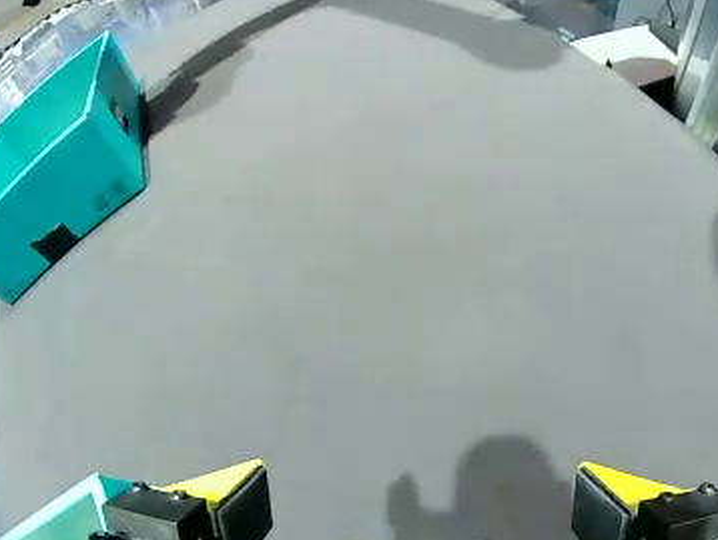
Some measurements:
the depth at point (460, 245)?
about 0.36 meters
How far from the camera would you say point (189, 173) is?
about 0.50 meters
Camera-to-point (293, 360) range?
about 0.34 meters
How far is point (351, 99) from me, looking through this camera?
about 0.50 meters
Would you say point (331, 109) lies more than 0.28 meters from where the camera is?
yes
